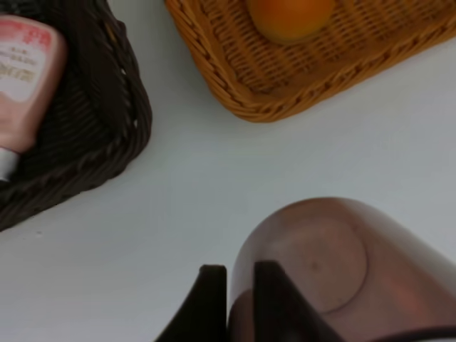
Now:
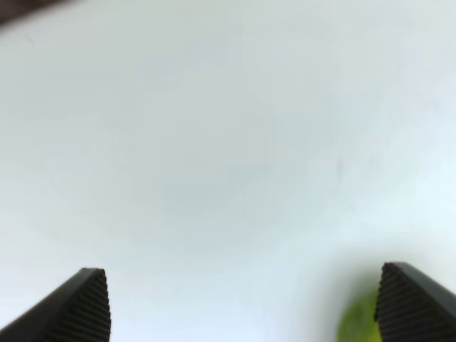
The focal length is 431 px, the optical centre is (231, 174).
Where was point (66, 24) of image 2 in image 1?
[15, 237]
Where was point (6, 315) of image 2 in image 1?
out of view
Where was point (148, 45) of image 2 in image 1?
[76, 251]
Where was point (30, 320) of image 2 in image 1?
on the gripper
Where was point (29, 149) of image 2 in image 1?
out of view
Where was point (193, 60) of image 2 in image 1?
[109, 261]
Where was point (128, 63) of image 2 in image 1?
[60, 264]
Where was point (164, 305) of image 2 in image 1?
out of view
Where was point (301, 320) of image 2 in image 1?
out of view
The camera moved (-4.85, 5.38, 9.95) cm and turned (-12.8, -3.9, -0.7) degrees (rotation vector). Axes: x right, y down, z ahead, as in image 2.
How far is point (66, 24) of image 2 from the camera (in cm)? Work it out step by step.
Same point in image 1: (15, 237)
Lens distortion: small
Without the rotation = (15, 237) rotated by (12.8, 3.9, 0.7) degrees = (52, 137)
Disparity in y = 137 - 24 = 113 px
Pixels from centre = 137 - 174 = -37 px
Depth = (focal length * move down - pixels from centre * move ahead) / disparity = (431 * 5.38 - (-37) * 9.95) / 113 = (2318.78 - (-368.15)) / 113 = 2686.93 / 113 = 23.8 cm
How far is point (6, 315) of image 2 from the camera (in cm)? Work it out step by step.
Same point in image 1: out of view, so can't triangulate
Depth ~ 25.0 cm
